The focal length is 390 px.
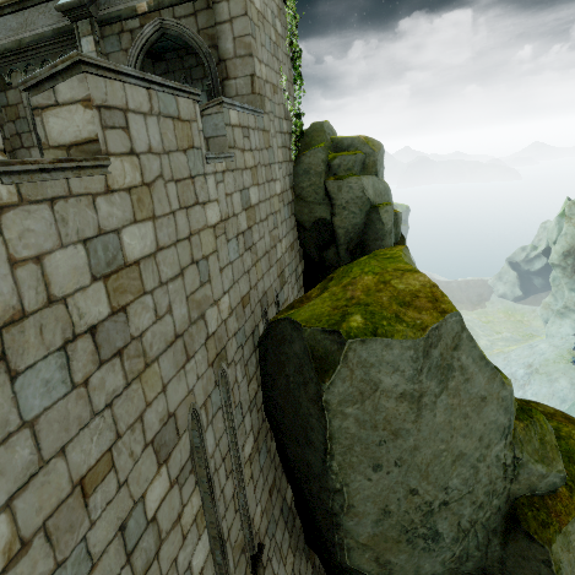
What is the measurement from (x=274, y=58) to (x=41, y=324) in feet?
29.0

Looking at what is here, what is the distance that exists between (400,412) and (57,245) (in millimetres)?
4703

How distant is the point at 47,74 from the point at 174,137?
1596 millimetres

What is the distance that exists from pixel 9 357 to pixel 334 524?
5.30 m

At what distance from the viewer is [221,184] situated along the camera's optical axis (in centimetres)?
580

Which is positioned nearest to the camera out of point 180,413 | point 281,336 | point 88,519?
point 88,519

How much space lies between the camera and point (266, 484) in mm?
7649

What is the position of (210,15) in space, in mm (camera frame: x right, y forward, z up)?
(-1614, 7643, 5670)

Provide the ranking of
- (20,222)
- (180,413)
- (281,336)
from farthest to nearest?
(281,336)
(180,413)
(20,222)

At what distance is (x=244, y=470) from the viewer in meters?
6.52

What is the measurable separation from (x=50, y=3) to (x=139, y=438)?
1022cm

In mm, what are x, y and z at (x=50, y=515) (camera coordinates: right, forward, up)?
(-1660, 2732, -1582)

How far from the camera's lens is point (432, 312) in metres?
5.62

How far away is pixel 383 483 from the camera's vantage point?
19.2 ft

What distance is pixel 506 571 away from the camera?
6.92 metres

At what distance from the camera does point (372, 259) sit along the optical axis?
289 inches

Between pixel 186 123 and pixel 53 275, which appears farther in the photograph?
pixel 186 123

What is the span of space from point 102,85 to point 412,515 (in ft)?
22.3

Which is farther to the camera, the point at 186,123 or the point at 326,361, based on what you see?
the point at 326,361

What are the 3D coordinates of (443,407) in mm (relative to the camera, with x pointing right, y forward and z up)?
(2145, 5842, -1651)

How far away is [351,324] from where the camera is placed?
5357mm

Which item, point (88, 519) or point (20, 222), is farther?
point (88, 519)

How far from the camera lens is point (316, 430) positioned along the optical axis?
5747 mm
